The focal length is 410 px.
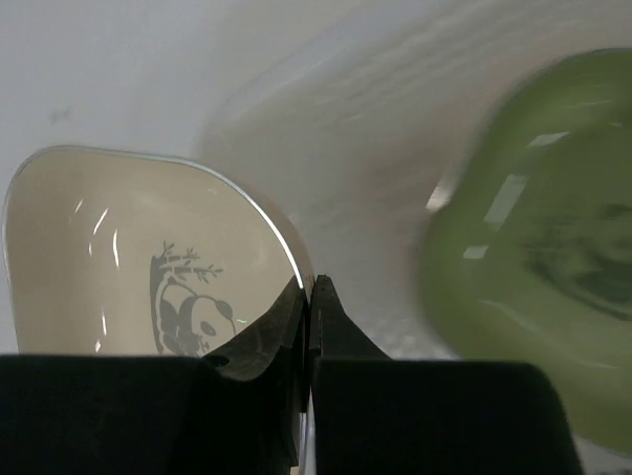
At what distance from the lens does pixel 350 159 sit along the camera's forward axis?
0.25 metres

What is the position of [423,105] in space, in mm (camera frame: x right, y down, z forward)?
(60, -74, 226)

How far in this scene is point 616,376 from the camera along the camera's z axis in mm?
191

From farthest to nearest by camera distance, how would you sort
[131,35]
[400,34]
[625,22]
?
[131,35], [400,34], [625,22]

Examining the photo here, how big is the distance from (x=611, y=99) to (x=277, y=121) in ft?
0.59

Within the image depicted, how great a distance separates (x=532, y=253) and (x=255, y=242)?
0.449 feet

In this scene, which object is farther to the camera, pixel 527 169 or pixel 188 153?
pixel 188 153

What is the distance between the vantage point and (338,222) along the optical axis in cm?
26.6

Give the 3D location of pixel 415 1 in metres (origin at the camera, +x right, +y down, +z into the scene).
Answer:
(0.054, -0.128, 0.218)

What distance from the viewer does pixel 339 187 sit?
260 mm

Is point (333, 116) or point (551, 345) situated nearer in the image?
point (551, 345)

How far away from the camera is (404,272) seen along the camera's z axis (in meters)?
0.26

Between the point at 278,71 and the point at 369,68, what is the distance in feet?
0.20

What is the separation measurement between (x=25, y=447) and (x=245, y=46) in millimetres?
271

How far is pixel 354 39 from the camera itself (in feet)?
0.77

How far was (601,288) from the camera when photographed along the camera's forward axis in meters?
0.19

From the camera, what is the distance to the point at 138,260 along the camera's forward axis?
0.671 feet
